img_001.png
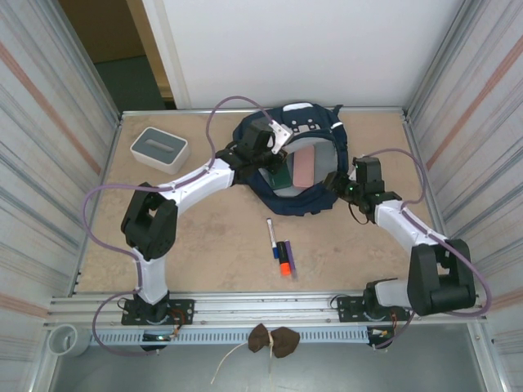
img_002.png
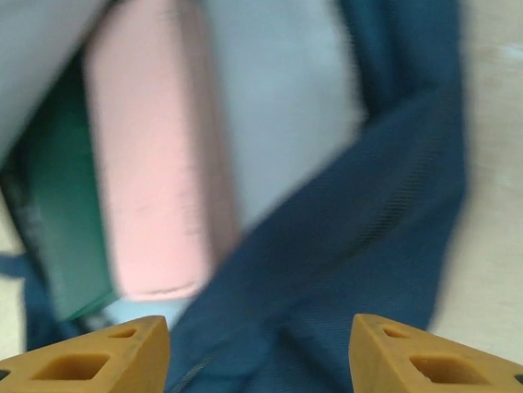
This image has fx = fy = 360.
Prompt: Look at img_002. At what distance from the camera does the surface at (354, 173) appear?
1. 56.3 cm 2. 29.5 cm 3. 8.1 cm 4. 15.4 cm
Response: 4.

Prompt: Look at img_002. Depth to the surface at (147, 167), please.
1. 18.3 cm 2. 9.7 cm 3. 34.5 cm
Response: 1.

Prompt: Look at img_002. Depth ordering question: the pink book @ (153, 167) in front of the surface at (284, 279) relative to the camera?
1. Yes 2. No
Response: 2.

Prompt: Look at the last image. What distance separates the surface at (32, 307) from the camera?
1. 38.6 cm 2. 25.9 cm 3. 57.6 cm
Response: 2.

